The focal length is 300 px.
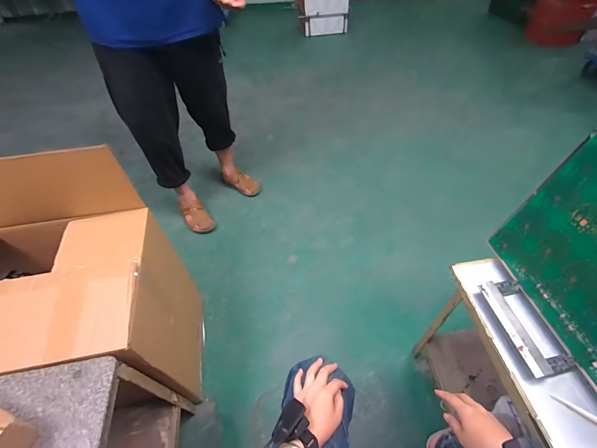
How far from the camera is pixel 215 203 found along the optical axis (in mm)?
1577

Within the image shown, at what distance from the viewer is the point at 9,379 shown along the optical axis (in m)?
0.584

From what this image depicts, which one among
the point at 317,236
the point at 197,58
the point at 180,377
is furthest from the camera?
the point at 317,236

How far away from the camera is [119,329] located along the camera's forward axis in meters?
0.631

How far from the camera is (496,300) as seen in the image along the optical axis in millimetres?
602

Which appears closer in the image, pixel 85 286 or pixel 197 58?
pixel 85 286

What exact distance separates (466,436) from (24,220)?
1.145 m

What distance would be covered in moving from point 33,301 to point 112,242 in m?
0.186

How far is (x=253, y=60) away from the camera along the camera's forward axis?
102.04 inches

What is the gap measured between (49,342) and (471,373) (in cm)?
105.4

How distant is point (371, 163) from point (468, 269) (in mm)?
1158

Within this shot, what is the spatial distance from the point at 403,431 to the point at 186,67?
1401 mm

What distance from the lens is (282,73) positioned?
8.306 ft

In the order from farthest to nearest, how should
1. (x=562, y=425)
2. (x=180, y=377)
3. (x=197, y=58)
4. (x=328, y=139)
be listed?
(x=328, y=139) → (x=197, y=58) → (x=180, y=377) → (x=562, y=425)

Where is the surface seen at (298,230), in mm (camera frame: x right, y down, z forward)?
(4, 33, 1427)

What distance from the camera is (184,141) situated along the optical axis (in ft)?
5.214

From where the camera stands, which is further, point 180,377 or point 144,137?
point 144,137

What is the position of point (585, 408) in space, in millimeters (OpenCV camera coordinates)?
(521, 336, 497)

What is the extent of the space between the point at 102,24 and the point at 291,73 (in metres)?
1.869

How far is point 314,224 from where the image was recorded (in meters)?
1.438

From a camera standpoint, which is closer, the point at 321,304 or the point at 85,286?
the point at 85,286

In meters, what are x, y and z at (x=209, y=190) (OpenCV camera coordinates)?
(-0.467, -0.174, 1.659)

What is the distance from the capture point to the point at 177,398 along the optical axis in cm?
85.4
